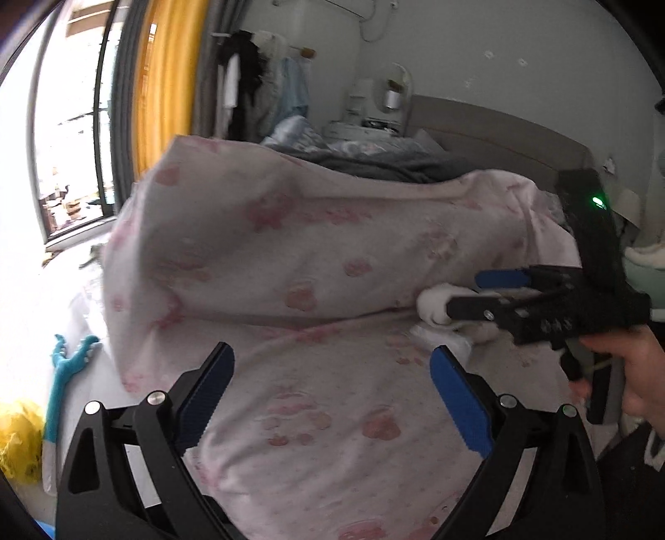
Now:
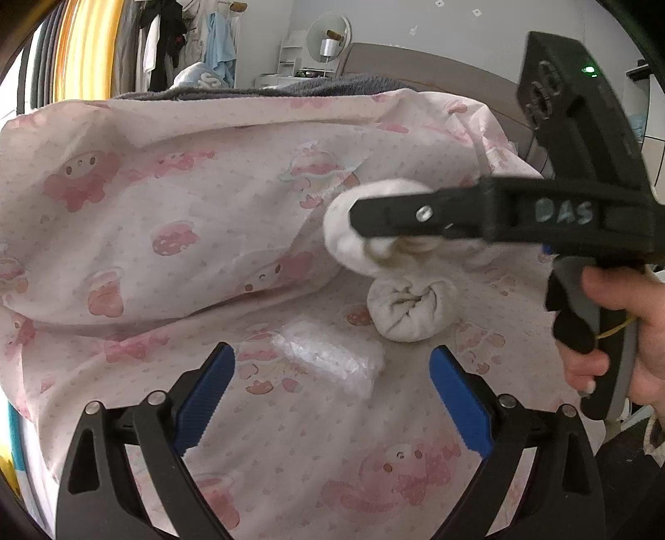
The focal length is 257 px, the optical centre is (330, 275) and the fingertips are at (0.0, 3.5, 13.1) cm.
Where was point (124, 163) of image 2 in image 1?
[296, 206]
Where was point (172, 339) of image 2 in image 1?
[343, 330]
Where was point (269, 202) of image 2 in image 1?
[412, 252]
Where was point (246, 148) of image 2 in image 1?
[391, 215]
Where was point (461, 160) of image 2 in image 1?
[515, 229]
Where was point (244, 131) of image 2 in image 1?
[386, 202]
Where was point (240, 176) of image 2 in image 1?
[394, 235]
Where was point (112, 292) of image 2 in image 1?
[308, 294]
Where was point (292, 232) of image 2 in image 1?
[423, 272]
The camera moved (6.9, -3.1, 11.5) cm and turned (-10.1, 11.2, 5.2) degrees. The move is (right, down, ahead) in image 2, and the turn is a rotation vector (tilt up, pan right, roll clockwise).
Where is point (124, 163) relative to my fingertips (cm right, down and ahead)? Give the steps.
In image 1: (296, 206)
Lens distortion: too large to triangulate
Estimated depth ≈ 14.1 cm
Right of the camera ≈ -16.7 cm
Down from the camera ≈ -9.0 cm
Offset = (right, down, depth) - fingertips = (-16.7, -9.0, 14.1) - (0.0, 3.5, 13.1) = (-16.7, -12.5, 1.0) cm
Is that point where the fingertips would close? no
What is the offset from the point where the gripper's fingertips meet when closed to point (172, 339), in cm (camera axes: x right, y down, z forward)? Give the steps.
In image 1: (343, 330)
Lens distortion: too large to triangulate
Estimated depth ≈ 14.1 cm
Right of the camera ≈ -10.4 cm
Down from the camera ≈ 4.2 cm
Offset = (right, down, depth) - fingertips = (-10.4, 4.2, 14.1) - (0.0, 3.5, 13.1) = (-10.4, 0.7, 1.0) cm
Is that point where the fingertips would close? no
